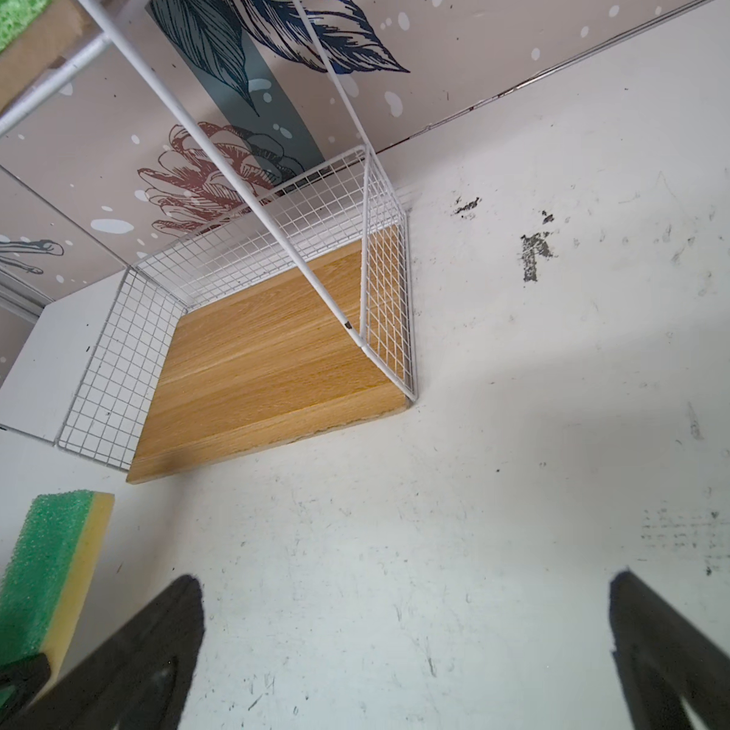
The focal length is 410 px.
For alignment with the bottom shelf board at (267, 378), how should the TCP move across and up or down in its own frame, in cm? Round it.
Left by 12 centimetres; down by 9 centimetres
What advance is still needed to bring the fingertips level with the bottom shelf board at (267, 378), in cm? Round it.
26 centimetres
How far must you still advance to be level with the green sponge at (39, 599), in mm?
102 millimetres
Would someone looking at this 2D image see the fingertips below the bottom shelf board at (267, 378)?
Yes
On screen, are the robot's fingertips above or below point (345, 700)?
Above
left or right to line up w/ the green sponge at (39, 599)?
Left
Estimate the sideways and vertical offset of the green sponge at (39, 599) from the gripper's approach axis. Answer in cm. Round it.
Left by 22 centimetres; down by 15 centimetres
